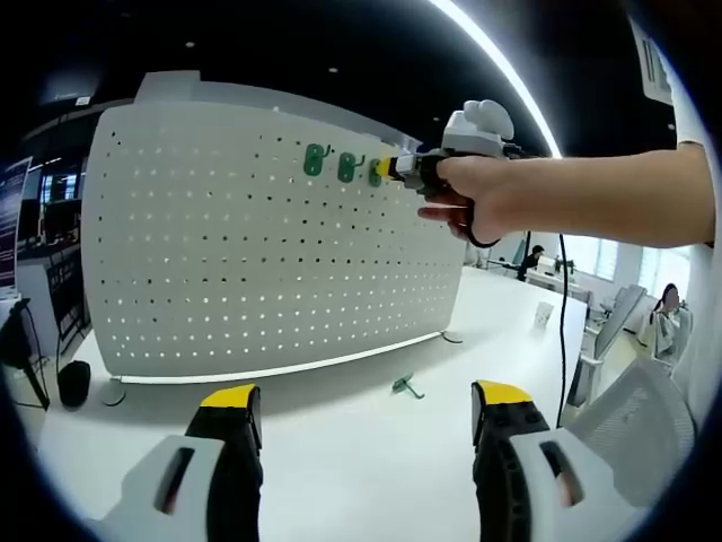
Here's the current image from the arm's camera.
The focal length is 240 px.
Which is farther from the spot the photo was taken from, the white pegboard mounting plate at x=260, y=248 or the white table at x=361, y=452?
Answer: the white pegboard mounting plate
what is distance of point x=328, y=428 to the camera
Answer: 247 mm
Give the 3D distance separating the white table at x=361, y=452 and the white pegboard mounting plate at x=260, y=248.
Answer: 272 mm
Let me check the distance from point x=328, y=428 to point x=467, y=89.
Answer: 3153 mm
